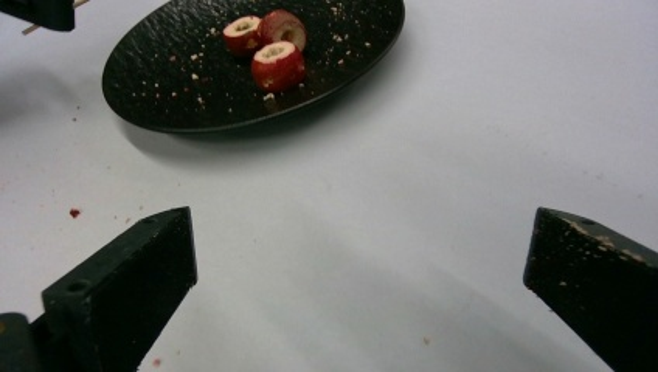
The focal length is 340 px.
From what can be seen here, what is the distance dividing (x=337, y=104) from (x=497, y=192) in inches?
4.04

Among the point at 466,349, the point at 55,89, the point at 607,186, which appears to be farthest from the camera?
the point at 55,89

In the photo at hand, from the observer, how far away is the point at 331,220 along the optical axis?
0.505 ft

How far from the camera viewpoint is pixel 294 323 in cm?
12.9

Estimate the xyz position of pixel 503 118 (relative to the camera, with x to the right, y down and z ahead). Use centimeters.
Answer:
(9.1, -3.5, 17.4)

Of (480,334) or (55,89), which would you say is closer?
(480,334)

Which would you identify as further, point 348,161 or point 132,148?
point 132,148

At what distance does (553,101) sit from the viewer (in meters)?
0.176

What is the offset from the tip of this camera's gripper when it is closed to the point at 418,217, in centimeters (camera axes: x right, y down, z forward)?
(3.0, 0.7, 3.5)

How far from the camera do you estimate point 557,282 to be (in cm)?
7.8

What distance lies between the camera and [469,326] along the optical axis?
0.118 m

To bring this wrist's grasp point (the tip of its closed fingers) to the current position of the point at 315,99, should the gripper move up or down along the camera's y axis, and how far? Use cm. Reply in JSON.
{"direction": "up", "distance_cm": 5.0}

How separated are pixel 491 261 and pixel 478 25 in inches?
6.89

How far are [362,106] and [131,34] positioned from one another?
194 millimetres

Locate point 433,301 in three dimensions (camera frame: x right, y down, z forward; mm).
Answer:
(39, 43, 125)

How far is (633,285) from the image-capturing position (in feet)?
0.202

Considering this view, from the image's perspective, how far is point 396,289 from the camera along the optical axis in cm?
13.0

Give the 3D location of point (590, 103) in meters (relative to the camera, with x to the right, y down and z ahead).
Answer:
(0.134, -0.042, 0.171)

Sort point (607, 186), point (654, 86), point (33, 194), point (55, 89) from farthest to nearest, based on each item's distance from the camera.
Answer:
1. point (55, 89)
2. point (33, 194)
3. point (654, 86)
4. point (607, 186)

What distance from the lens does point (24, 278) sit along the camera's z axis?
0.162 metres

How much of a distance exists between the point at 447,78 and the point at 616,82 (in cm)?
8.5

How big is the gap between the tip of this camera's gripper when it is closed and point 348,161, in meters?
0.065

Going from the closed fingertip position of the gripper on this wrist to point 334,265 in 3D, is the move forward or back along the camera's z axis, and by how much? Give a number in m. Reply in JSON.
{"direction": "forward", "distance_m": 0.028}

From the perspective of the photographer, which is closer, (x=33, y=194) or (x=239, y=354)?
(x=239, y=354)

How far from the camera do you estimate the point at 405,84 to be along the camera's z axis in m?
0.204

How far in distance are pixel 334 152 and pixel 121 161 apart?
0.430 ft

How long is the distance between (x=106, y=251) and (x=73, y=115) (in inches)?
9.33
